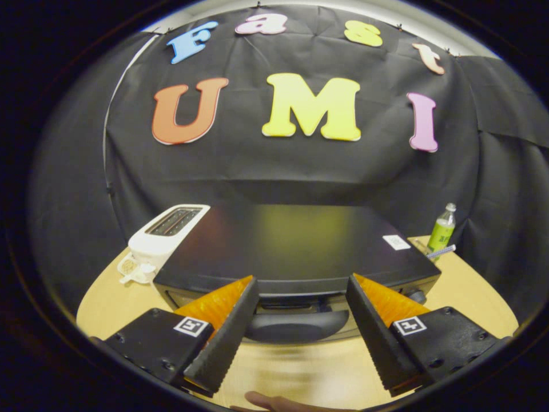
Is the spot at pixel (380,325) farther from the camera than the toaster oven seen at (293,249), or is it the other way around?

The toaster oven seen at (293,249) is the more distant one.

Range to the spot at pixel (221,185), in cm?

About 65.6 centimeters.

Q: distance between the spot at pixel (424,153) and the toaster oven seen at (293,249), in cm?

It's about 75.9 centimeters.

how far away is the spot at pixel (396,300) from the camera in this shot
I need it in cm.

That's 8.4 centimeters.

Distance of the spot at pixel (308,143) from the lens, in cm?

I'd say 61.8 centimeters.

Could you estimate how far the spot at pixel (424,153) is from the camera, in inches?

I'd estimate 22.4 inches.

